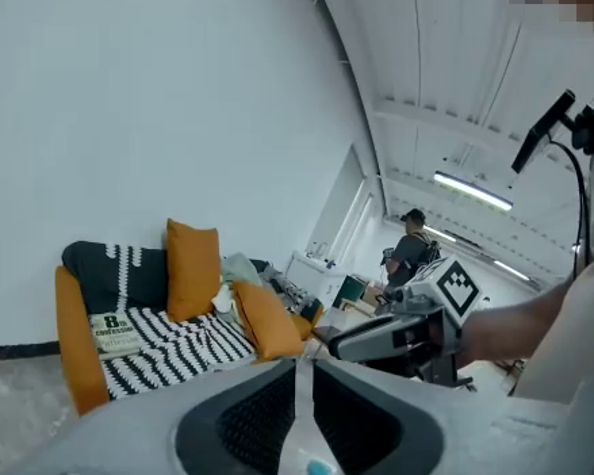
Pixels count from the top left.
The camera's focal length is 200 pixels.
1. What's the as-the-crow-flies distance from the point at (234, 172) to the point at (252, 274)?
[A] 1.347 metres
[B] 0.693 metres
B
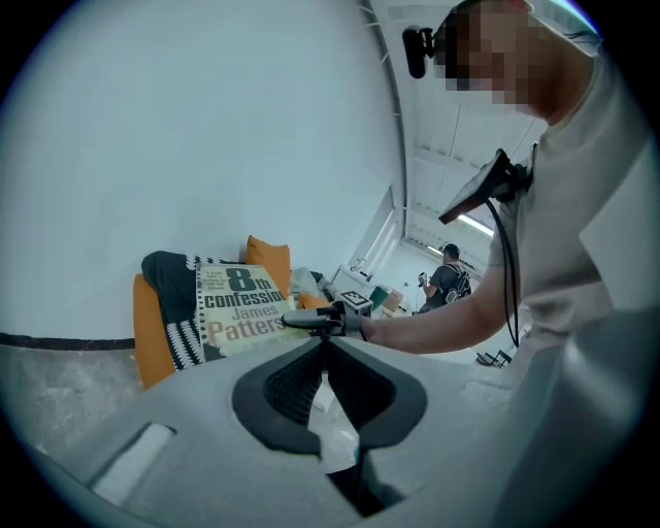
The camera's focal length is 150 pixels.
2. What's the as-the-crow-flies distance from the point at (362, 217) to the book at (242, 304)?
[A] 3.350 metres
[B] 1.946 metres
B
